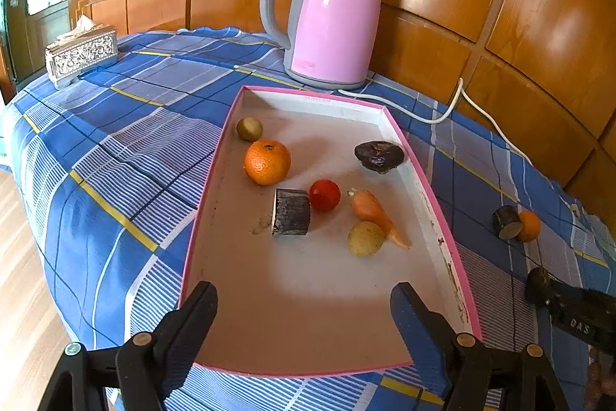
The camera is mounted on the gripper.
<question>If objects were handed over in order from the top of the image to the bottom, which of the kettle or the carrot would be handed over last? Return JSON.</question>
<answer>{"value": "the carrot"}</answer>
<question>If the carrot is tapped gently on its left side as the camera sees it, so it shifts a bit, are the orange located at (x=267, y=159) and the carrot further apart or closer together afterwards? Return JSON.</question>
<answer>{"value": "further apart"}</answer>
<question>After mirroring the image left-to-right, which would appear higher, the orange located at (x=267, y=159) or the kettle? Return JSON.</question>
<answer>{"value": "the kettle"}</answer>
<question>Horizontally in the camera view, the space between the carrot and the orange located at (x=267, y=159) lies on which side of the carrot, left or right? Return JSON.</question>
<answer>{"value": "left"}</answer>
